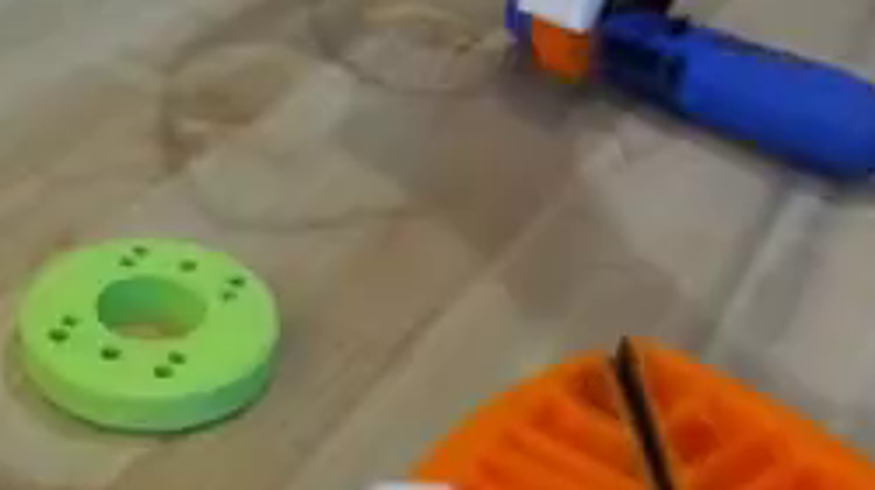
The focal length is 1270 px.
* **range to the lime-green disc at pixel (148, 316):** 0.454 m
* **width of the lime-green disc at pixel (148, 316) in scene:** 0.086 m
